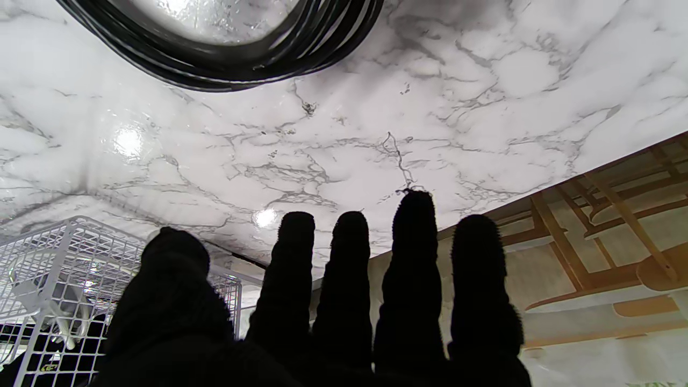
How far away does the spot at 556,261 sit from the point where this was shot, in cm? 50.2
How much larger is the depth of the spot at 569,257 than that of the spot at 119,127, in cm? 29.5
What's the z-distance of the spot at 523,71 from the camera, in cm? 18.6
